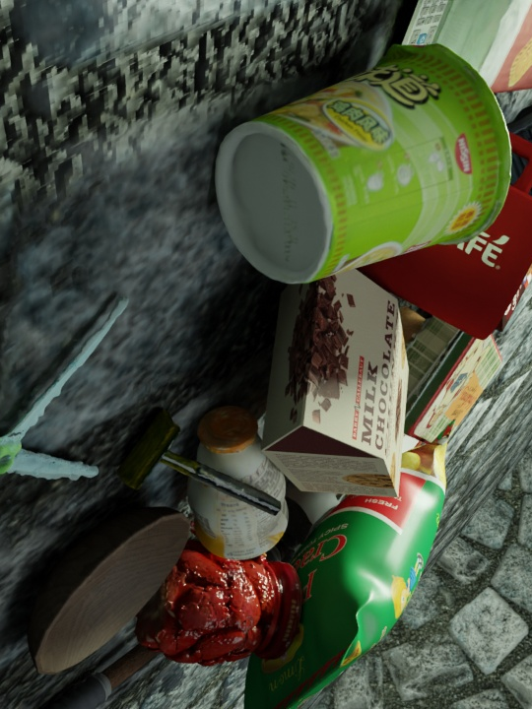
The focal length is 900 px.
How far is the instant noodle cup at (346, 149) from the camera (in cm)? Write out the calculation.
Edge pixels: (232, 241), (497, 104)
Actual size parallel to the image plane ≈ 13.5 cm
Size in the image = √((497 - 232)² + (241 - 104)²) = 298 px
Depth = focal length × actual size / size in the image = 900 × 13.5 / 298 = 40.8 cm
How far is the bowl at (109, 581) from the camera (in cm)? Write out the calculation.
Edge pixels: (33, 661), (182, 513)
Actual size parallel to the image plane ≈ 12.4 cm
Size in the image = √((182 - 33)² + (661 - 513)²) = 210 px
Depth = focal length × actual size / size in the image = 900 × 12.4 / 210 = 53.1 cm
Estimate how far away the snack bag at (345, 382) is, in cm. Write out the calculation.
Edge pixels: (349, 270), (333, 494)
Actual size parallel to the image plane ≈ 13.5 cm
Size in the image = √((349 - 333)² + (494 - 270)²) = 225 px
Depth = focal length × actual size / size in the image = 900 × 13.5 / 225 = 54.0 cm
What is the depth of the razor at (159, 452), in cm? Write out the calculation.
Edge pixels: (154, 416), (278, 514)
Actual size parallel to the image plane ≈ 9.1 cm
Size in the image = √((278 - 154)² + (514 - 416)²) = 158 px
Depth = focal length × actual size / size in the image = 900 × 9.1 / 158 = 51.8 cm
